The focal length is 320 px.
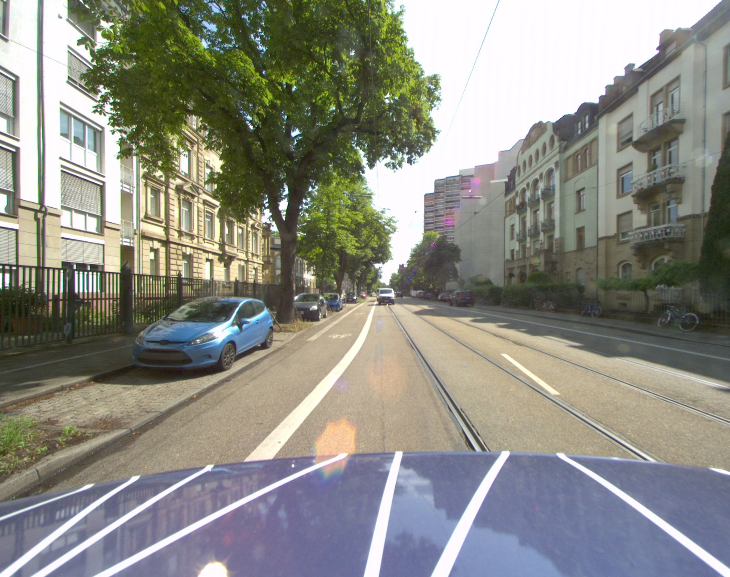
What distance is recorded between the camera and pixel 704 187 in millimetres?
15684

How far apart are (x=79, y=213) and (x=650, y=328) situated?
86.1 ft

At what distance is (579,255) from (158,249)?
107 ft

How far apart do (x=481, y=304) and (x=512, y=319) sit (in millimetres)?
17014

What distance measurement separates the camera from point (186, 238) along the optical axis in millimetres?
24255

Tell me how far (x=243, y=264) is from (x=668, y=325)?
33121 millimetres

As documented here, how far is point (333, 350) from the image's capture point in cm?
924

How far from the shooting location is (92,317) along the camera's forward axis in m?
15.1

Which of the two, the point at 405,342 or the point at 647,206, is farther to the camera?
the point at 647,206

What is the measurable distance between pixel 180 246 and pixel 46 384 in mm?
19348

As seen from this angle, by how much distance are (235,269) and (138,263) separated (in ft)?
40.2

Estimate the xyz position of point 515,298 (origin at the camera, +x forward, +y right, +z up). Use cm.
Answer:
(2676, 1361, -86)

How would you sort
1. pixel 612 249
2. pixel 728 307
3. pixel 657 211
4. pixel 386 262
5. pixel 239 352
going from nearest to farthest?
1. pixel 239 352
2. pixel 728 307
3. pixel 657 211
4. pixel 612 249
5. pixel 386 262

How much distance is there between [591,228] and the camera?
24929 millimetres

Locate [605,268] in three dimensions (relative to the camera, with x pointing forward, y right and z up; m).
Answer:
(23.08, 19.25, 1.62)

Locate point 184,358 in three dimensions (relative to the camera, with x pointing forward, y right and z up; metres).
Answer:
(6.12, -3.19, -1.26)

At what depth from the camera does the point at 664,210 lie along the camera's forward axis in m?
17.7

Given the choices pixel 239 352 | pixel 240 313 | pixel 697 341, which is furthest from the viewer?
pixel 697 341

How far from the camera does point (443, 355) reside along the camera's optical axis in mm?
7819

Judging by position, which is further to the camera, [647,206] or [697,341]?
[647,206]

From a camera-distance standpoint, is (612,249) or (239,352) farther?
(612,249)

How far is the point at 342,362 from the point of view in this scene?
743 cm

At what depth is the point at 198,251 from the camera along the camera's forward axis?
2553 cm
